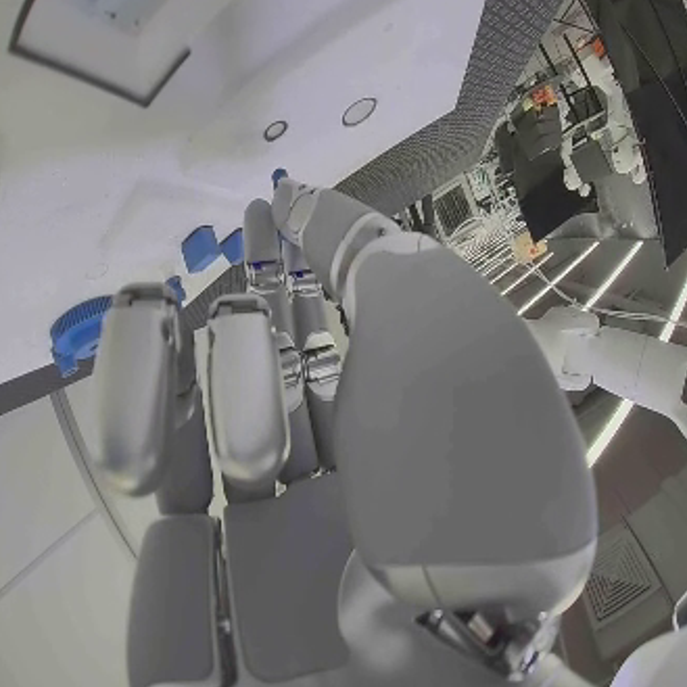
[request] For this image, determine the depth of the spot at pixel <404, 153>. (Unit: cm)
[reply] 26.1 centimetres.
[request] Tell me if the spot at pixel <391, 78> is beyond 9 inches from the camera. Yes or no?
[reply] No.
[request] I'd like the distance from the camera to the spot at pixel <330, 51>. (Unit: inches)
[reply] 3.3 inches.
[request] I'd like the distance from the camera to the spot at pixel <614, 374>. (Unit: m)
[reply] 0.319 metres.
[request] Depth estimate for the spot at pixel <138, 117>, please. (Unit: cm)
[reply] 6.8 centimetres.
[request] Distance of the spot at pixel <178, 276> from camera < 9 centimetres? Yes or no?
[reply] No.
